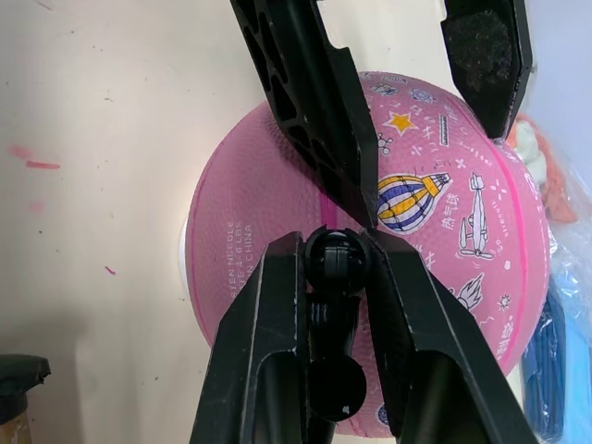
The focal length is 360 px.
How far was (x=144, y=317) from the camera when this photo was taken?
8.24 inches

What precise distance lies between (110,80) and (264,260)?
0.208m

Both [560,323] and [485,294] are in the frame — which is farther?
[560,323]

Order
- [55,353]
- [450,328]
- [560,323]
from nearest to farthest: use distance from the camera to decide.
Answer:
[450,328] → [55,353] → [560,323]

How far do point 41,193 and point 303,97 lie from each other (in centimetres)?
16.9

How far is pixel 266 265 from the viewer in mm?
79

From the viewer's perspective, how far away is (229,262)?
5.07 inches

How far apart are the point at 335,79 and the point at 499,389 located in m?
0.079

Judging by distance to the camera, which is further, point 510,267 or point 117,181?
point 117,181

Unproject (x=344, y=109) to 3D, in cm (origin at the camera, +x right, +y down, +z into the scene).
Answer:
(1.3, -2.9, 9.7)

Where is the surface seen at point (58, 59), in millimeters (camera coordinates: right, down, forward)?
(-142, -94, 211)

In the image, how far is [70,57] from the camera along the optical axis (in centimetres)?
21.5

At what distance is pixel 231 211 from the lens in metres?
0.133

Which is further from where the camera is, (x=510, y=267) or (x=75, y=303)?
(x=75, y=303)

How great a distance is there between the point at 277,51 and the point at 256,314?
71 mm

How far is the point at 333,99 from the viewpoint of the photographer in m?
0.099

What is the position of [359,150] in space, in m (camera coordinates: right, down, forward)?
(0.017, -0.018, 0.098)

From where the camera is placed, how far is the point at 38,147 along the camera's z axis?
0.195m

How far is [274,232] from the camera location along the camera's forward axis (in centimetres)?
12.2

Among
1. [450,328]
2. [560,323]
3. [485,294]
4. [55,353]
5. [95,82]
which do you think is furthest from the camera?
[560,323]

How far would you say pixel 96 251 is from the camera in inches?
7.95

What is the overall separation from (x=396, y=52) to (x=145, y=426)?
45.6 cm

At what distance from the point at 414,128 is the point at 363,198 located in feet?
0.135
